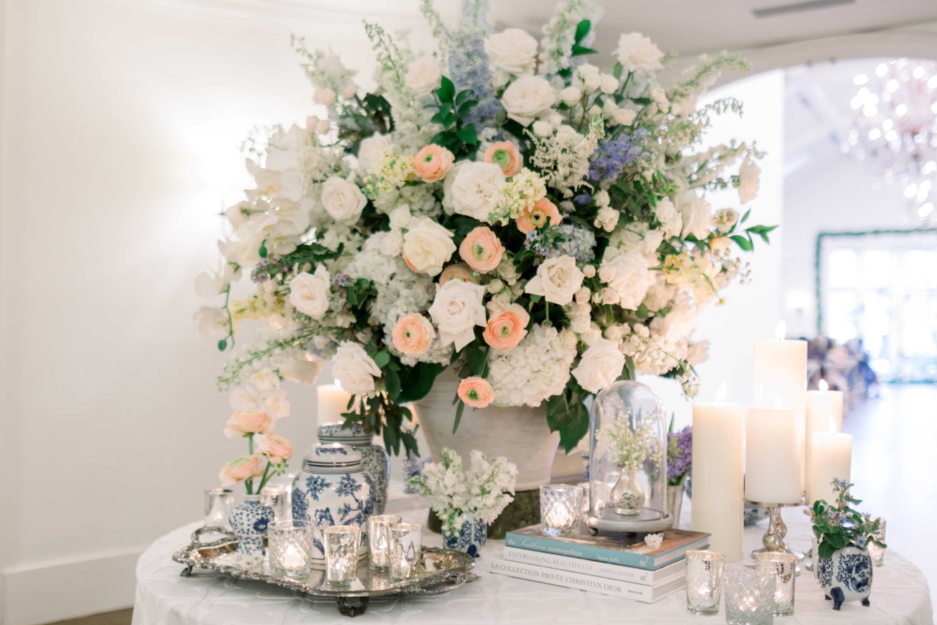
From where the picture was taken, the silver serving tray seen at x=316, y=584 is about 1.5 meters away.
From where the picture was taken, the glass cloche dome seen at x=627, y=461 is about 1.7 meters away.
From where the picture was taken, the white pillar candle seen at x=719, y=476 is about 1.7 meters away.
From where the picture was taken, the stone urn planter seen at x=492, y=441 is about 1.8 meters away.
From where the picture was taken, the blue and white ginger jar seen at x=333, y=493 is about 1.6 meters away.
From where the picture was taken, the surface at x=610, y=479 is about 1.7 meters away.
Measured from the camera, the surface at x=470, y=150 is 1.8 meters away.
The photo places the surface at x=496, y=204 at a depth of 1.6 meters.
